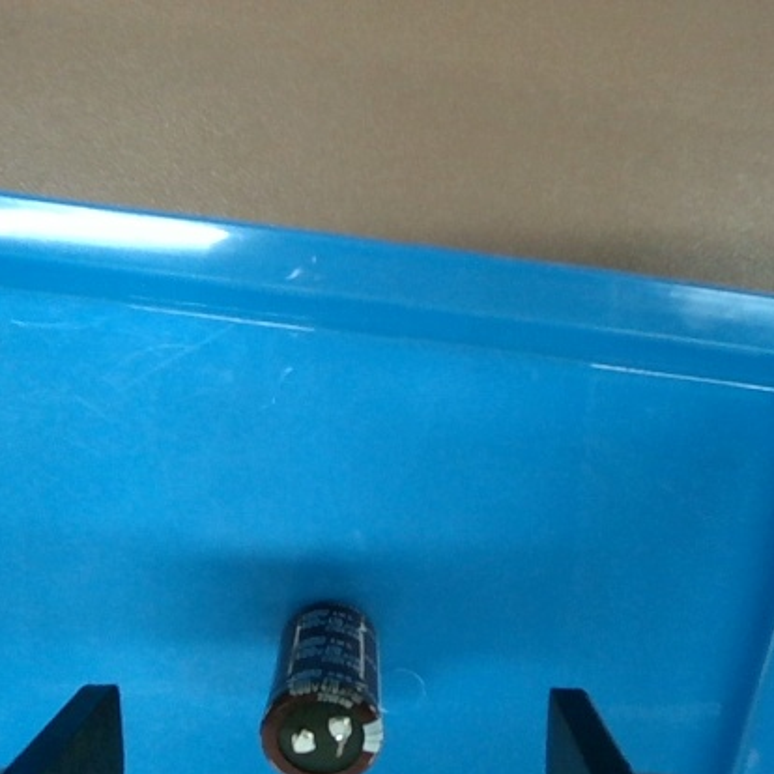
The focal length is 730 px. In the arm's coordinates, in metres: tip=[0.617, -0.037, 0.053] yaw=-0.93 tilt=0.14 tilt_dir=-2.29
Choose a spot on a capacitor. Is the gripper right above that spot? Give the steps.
Capacitor: at (322, 724)
Where the gripper would land: (335, 702)
Error right in the picture ≈ -0.003 m
Error up in the picture ≈ -0.006 m
Picture right, in the arm's axes = (cos(yaw), sin(yaw)) = (cos(-0.93), sin(-0.93)) = (0.598, -0.802)
Picture up, in the arm's axes = (-sin(yaw), cos(yaw)) = (0.802, 0.598)
Move = error right × picture right + error up × picture up = -0.003 × (0.598, -0.802) + (-0.006) × (0.802, 0.598) = (-0.007, -0.001) m
New position = tip + move = (0.617, -0.037) + (-0.007, -0.001) = (0.610, -0.038) m
Distance to move = √((-0.007)² + (-0.001)²) = 0.007 m
Lined up (within 0.02 m)? 0.007 < 0.02, so yes
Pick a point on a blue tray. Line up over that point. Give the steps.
Blue tray: at (85, 440)
Where the gripper would land: (335, 702)
Error right in the picture ≈ -0.071 m
Error up in the picture ≈ 0.058 m
Picture right, in the arm's axes = (cos(yaw), sin(yaw)) = (cos(-0.93), sin(-0.93)) = (0.598, -0.802)
Picture up, in the arm's axes = (-sin(yaw), cos(yaw)) = (0.802, 0.598)
Move = error right × picture right + error up × picture up = -0.071 × (0.598, -0.802) + 0.058 × (0.802, 0.598) = (0.004, 0.092) m
New position = tip + move = (0.617, -0.037) + (0.004, 0.092) = (0.621, 0.055) m
Distance to move = √(0.004² + 0.092²) = 0.092 m
Already lined up (within 0.02 m)? 0.092 ≥ 0.02, so no
